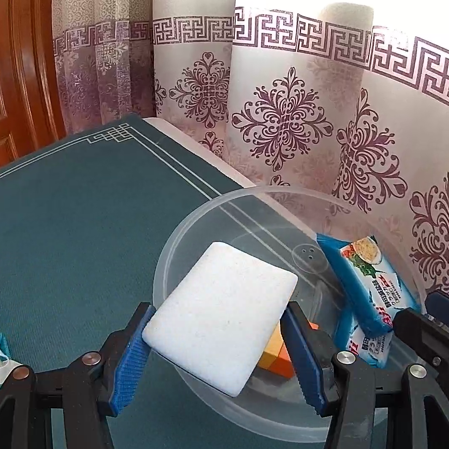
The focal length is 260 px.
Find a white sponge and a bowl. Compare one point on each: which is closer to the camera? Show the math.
White sponge: at (215, 326), depth ≈ 9.7 cm
Bowl: at (271, 223), depth ≈ 26.7 cm
Compare the depths: 9.7 < 26.7
Closer to the camera: white sponge
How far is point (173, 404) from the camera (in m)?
0.144
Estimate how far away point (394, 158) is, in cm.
19.4
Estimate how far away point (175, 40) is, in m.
0.328
